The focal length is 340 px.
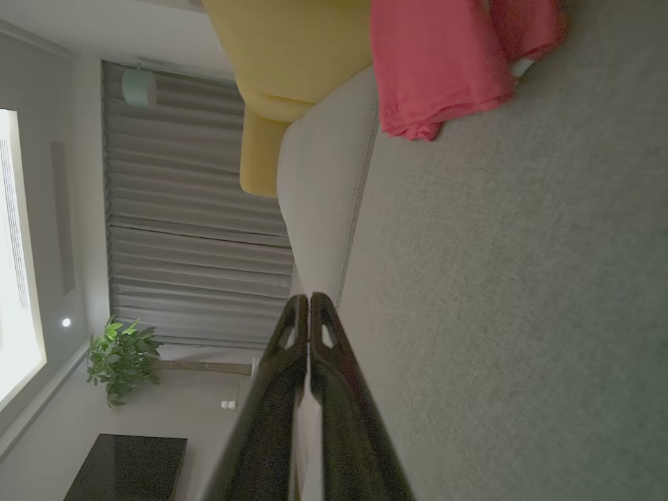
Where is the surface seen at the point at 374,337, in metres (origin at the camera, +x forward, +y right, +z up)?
(0.295, 0.034, -0.075)

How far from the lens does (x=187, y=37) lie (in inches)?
77.60

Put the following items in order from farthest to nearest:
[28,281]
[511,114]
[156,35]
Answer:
1. [28,281]
2. [156,35]
3. [511,114]

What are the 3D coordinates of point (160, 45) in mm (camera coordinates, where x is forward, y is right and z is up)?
(2233, -1130, 1337)

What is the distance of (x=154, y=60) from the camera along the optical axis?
2798 millimetres

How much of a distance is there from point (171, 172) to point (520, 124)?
3766 millimetres

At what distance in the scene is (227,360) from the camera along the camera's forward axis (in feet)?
12.225

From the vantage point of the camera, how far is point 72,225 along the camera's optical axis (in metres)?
3.274

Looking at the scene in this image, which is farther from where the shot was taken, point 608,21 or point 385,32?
point 385,32

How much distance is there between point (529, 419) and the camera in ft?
0.475

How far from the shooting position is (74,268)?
10.978 feet

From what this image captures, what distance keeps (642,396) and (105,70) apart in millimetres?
4104

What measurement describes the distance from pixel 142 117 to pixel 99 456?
2984mm

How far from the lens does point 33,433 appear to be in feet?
7.882

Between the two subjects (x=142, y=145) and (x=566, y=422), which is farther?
(x=142, y=145)

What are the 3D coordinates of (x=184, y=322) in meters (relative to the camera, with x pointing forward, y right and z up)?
(3.863, -1.752, -0.844)

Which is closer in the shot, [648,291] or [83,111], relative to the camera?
[648,291]

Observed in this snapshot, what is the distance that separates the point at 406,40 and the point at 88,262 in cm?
417.0

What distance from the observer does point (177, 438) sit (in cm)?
259.1

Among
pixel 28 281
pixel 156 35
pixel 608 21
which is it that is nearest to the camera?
pixel 608 21

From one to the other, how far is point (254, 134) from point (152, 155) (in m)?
1.394

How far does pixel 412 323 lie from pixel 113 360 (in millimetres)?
3429

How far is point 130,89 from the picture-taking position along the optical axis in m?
2.725
